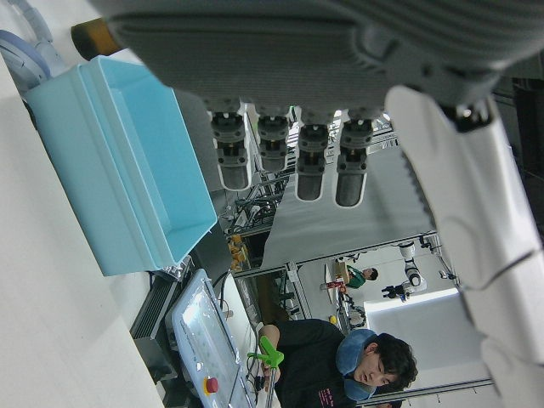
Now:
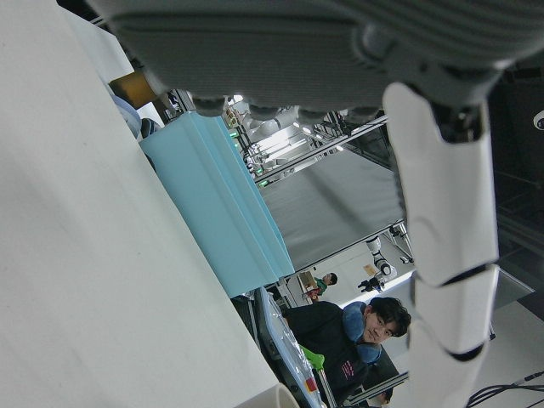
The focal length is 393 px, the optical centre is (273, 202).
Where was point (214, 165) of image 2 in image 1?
[98, 129]
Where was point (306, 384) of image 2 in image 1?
[204, 384]
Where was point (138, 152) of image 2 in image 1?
[7, 100]
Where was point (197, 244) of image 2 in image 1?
[76, 211]
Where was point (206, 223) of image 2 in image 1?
[86, 191]
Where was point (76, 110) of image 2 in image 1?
out of view
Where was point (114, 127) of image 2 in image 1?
out of view
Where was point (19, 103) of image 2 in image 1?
out of view
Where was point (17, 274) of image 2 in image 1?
out of view
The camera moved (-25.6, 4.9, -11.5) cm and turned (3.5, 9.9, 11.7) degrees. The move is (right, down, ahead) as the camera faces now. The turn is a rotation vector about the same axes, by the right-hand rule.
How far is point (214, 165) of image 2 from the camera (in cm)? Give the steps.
Same point in image 1: (98, 129)
Lens distortion: small
Without the rotation = (98, 129) rotated by (-3.5, -9.9, -11.7) degrees = (1, 195)
Shift in x = 1 − 214 = -213 px
Pixels from centre = 1 − 273 = -272 px
Depth = (focal length × move right − pixels from centre × move ahead) ÷ shift = (393 × (-25.6) − (-272) × (-11.5)) ÷ (-213) = (-10060.8 − 3128) ÷ (-213) = -13188.8 ÷ (-213) = 61.9 cm
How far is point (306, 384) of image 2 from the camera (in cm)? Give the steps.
Same point in image 1: (204, 384)
Lens distortion: small
Without the rotation = (204, 384) rotated by (-3.5, -9.9, -11.7) degrees = (173, 440)
Shift in x = 173 − 306 = -133 px
Pixels from centre = 173 − 273 = -100 px
Depth = (focal length × move right − pixels from centre × move ahead) ÷ shift = (393 × (-25.6) − (-100) × (-11.5)) ÷ (-133) = (-10060.8 − 1150) ÷ (-133) = -11210.8 ÷ (-133) = 84.3 cm
